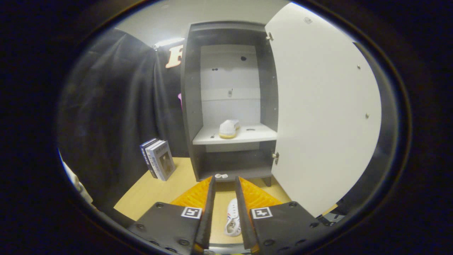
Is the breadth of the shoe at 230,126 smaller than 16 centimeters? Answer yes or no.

Yes.

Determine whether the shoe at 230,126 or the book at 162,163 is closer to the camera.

The shoe.

